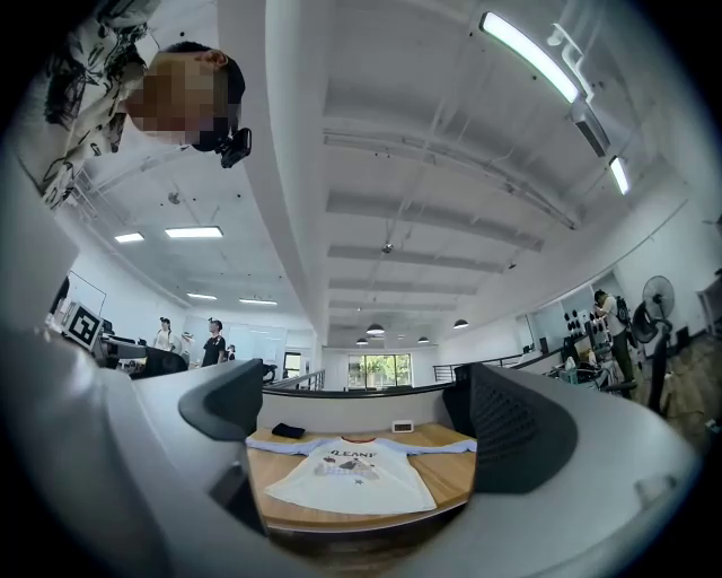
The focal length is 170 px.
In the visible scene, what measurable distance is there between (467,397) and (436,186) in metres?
2.798

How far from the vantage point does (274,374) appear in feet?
5.111

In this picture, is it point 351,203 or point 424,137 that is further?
point 351,203

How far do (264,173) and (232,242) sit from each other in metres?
3.607

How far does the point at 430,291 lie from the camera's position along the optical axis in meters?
5.525

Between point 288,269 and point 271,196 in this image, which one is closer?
point 271,196

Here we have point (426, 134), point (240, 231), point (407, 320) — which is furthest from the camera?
point (407, 320)

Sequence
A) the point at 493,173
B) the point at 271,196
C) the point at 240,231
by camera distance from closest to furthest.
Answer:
the point at 271,196, the point at 493,173, the point at 240,231

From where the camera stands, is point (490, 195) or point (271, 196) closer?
point (271, 196)

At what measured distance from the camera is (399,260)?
4186mm

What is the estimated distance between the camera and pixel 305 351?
18.480 feet

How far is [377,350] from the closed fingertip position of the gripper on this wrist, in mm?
7102

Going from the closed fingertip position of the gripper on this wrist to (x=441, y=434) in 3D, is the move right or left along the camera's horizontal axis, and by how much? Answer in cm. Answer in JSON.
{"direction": "right", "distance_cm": 50.3}

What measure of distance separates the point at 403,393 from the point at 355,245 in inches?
130.34

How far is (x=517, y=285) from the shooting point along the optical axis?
4286 mm

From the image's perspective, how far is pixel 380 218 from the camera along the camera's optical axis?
9.529ft

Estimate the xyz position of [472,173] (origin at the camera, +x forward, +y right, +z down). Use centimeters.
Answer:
(190.8, 157.0, -153.2)

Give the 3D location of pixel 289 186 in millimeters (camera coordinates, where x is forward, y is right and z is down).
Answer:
(1043, -489, -659)

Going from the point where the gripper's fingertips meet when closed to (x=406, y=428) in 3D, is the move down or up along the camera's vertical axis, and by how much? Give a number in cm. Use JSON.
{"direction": "down", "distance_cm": 88.9}

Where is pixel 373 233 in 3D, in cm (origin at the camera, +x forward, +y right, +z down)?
(354.5, 29.0, -104.6)

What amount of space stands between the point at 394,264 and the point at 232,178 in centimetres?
396.3

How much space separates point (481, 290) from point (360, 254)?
492.3 cm

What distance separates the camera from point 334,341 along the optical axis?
22.516 ft

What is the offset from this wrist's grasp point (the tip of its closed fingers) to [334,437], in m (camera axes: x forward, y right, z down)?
(0.729, -0.152, 0.905)

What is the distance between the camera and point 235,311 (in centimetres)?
528.5

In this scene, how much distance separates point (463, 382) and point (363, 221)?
3.011 metres

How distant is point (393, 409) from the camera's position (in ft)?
3.391
